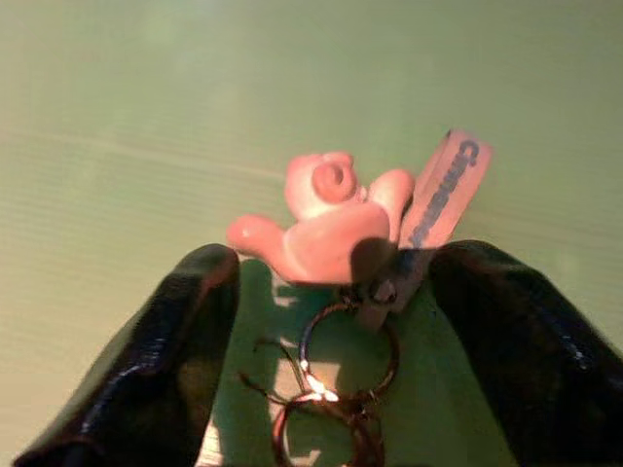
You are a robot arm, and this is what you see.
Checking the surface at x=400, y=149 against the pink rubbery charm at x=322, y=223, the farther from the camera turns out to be the surface at x=400, y=149.
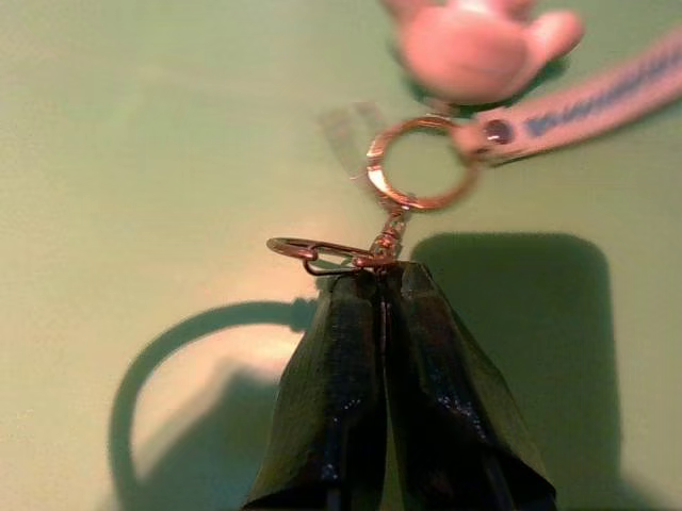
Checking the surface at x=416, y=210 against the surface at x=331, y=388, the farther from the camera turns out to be the surface at x=416, y=210.
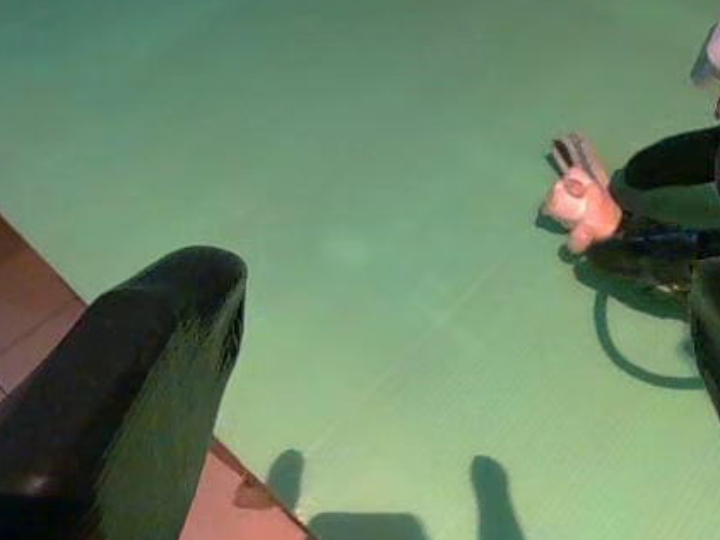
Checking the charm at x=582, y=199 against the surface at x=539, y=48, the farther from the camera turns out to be the surface at x=539, y=48.
